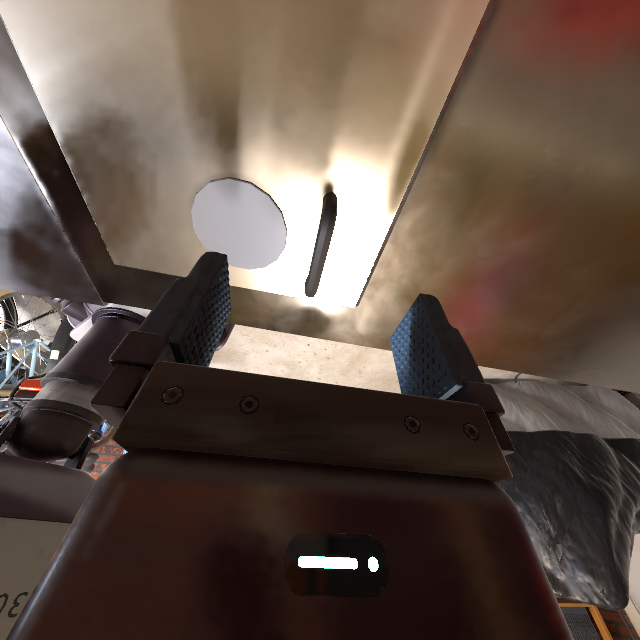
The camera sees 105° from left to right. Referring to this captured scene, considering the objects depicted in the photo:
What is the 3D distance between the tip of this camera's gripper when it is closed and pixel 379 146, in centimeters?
10.0

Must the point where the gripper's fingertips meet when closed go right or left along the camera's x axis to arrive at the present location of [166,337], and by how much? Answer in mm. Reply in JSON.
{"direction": "left", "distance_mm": 47}

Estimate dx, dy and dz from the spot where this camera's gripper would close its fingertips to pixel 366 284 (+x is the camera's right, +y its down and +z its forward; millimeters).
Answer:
(42, -23, 89)

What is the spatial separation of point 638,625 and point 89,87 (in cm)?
381.8

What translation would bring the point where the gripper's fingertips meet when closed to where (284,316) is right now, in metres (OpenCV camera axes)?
(-0.039, 0.006, 0.137)

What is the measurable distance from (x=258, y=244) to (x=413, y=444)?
6.74 inches

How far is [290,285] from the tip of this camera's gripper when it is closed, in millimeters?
96

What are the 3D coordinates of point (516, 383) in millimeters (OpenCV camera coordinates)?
(1572, 508, 1954)

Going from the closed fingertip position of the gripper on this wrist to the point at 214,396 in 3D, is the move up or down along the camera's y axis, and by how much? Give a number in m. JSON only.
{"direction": "down", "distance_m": 0.028}

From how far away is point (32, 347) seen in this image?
1.284 m

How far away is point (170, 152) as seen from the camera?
0.150 m

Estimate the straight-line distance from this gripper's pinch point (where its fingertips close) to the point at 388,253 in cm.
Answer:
10.9

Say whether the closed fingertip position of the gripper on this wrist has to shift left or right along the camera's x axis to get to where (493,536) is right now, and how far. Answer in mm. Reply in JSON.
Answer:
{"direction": "right", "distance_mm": 36}

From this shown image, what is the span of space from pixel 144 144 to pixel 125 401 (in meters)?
0.163

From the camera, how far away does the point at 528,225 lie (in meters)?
0.189

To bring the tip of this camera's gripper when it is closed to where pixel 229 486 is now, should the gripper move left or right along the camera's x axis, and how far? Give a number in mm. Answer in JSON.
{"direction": "left", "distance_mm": 18}

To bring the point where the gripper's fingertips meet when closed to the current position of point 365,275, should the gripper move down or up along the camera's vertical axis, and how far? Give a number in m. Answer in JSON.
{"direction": "up", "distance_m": 0.029}

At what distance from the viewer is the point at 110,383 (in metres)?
0.063

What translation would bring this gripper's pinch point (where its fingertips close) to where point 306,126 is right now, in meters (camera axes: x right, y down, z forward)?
(-0.008, -0.100, 0.008)

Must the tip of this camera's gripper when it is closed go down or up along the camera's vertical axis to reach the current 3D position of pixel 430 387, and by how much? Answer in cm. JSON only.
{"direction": "down", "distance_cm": 3.8}
